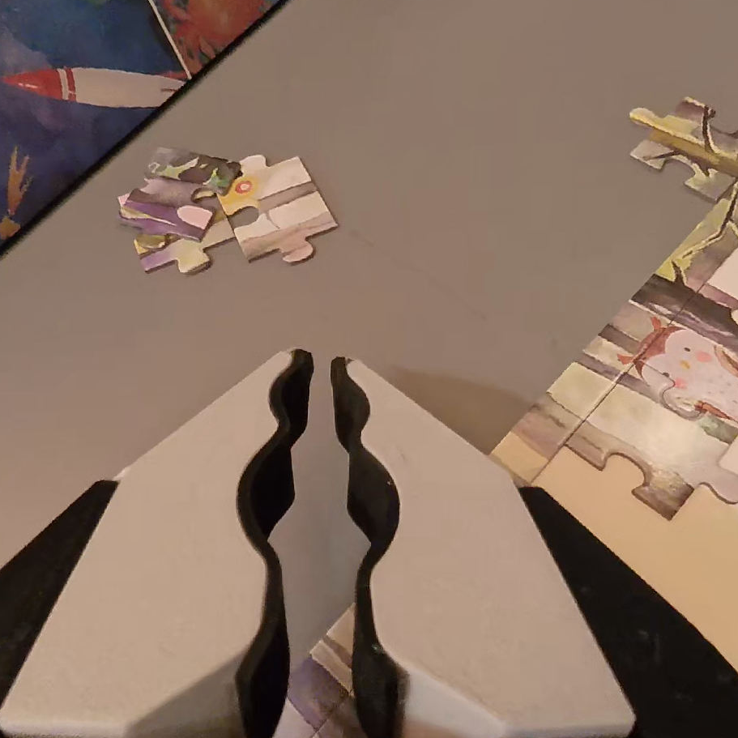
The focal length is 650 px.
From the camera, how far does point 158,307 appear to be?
0.20 meters

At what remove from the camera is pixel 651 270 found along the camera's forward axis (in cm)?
20.4

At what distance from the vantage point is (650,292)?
0.658 feet

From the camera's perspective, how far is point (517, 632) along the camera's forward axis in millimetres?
73

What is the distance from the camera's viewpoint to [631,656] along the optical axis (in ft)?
0.23

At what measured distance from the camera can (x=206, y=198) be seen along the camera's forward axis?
8.72 inches

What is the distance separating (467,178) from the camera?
225mm

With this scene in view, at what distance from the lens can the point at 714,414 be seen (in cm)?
18.0

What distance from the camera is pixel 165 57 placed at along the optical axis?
0.24 m
